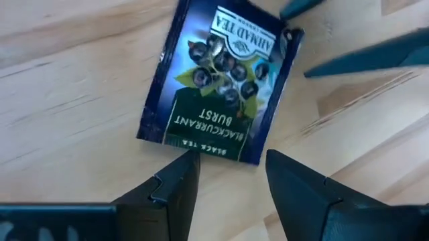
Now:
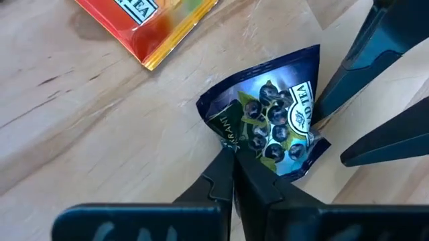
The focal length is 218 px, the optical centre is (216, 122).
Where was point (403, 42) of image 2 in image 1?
moved
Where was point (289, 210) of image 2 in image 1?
on the gripper
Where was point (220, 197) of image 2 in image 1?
on the gripper
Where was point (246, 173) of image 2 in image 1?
on the gripper
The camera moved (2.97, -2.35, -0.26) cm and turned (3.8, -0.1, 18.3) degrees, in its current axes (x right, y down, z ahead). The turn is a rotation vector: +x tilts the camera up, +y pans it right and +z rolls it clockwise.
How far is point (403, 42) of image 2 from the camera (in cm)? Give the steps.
Same point in image 1: it moved, so can't triangulate
Depth ≈ 9.0 cm
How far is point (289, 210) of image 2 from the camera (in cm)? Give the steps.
Same point in image 1: it moves with the camera, so can't triangulate
Depth ≈ 4.9 cm
